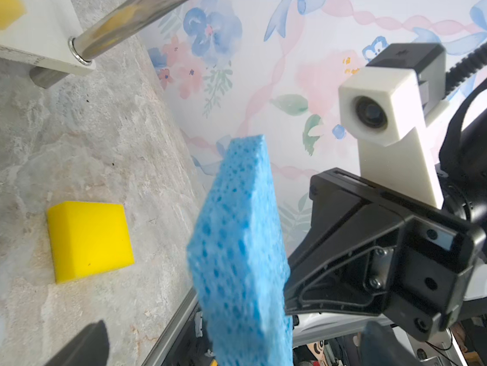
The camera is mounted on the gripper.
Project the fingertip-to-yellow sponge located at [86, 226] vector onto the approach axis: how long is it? 7in
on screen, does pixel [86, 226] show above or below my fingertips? above
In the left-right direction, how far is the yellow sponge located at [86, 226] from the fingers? left by 6in
